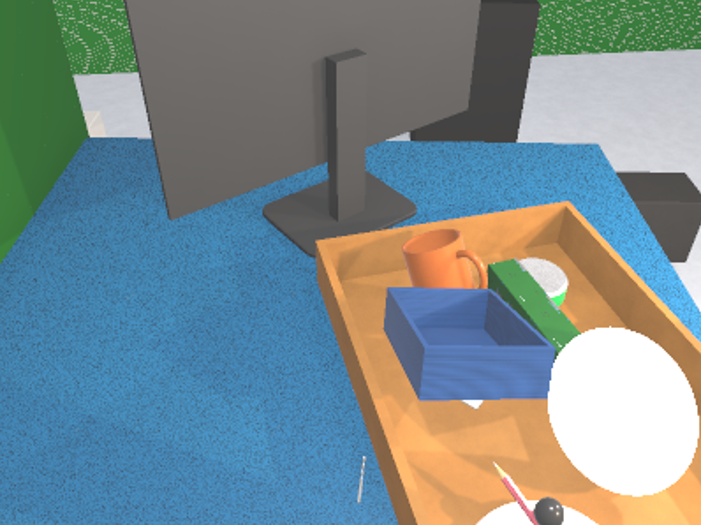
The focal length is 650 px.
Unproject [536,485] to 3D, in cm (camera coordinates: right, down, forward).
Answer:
(20.0, 23.8, 69.6)

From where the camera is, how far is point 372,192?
1.12 metres

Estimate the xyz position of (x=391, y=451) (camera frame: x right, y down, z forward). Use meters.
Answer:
(0.041, 0.186, 0.647)

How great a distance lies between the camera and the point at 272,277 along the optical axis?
0.96 meters

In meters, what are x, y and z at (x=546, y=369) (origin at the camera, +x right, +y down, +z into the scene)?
(0.198, 0.107, 0.648)

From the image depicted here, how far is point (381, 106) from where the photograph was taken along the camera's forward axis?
1.01 metres

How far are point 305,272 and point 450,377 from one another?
387 mm

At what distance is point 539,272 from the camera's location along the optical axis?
2.993ft

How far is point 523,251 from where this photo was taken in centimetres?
100.6

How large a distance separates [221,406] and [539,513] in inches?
14.92

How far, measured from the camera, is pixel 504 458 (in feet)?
2.37

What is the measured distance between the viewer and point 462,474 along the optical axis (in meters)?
0.71

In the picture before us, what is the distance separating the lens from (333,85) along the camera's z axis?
0.91m

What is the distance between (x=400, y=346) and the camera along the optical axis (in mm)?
721
